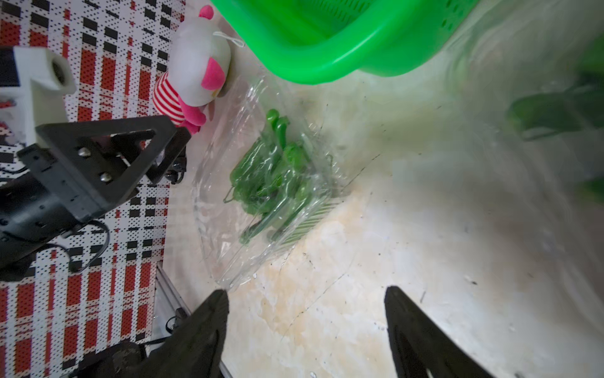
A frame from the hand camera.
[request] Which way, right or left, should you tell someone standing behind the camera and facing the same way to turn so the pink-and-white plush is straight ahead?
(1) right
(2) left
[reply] (2) left
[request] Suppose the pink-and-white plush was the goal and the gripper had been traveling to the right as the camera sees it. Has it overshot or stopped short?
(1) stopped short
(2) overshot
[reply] (2) overshot
